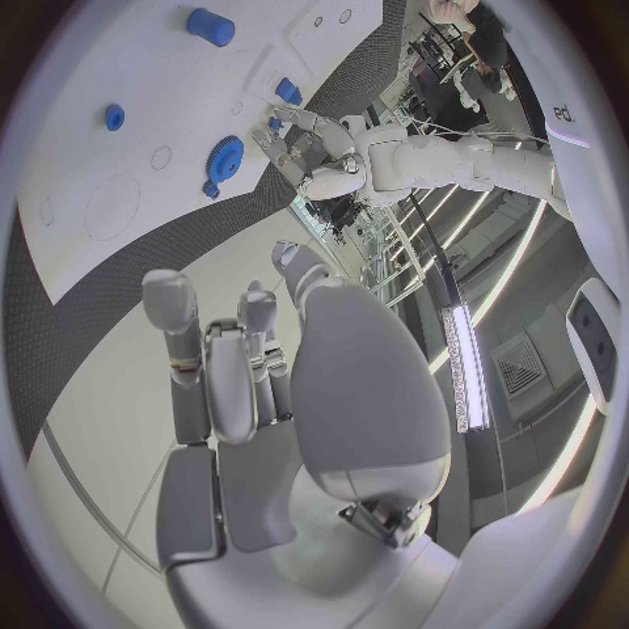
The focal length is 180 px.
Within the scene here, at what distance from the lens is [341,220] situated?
5.889 ft

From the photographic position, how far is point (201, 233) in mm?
303

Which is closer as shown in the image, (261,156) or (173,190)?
(173,190)

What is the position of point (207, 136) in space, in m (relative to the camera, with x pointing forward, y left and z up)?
(0.150, 0.121, 0.171)

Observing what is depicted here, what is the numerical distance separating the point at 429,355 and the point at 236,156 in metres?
2.477

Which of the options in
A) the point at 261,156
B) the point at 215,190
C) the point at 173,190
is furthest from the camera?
the point at 261,156

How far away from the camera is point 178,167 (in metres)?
0.147

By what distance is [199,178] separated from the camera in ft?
0.634

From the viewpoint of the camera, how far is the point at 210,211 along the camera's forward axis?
0.914ft

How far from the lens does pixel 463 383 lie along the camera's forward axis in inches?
16.79

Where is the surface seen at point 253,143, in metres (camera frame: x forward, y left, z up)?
(0.232, 0.091, 0.226)

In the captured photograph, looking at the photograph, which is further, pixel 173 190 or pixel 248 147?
pixel 248 147

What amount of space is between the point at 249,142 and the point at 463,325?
2.449ft

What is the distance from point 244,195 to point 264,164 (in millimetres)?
75

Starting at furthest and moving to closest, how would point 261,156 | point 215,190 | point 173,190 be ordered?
point 261,156 > point 215,190 > point 173,190

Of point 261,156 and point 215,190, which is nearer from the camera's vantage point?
point 215,190

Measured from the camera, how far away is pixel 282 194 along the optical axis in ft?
1.897

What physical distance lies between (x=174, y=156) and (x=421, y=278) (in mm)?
1453

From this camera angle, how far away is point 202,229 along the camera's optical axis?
0.297m

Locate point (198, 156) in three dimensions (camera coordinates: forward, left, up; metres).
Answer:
(0.162, 0.138, 0.158)

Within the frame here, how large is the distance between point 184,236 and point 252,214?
0.266 m

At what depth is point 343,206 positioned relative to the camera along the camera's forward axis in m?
1.667

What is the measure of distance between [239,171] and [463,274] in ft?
11.257
